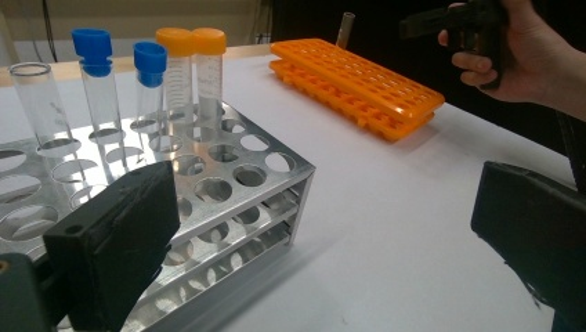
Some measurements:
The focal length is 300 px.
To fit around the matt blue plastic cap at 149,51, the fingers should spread 16 mm.
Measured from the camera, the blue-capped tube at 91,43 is 140 mm away.
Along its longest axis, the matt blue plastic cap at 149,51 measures 23 mm.
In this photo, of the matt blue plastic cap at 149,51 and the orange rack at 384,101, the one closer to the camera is the matt blue plastic cap.
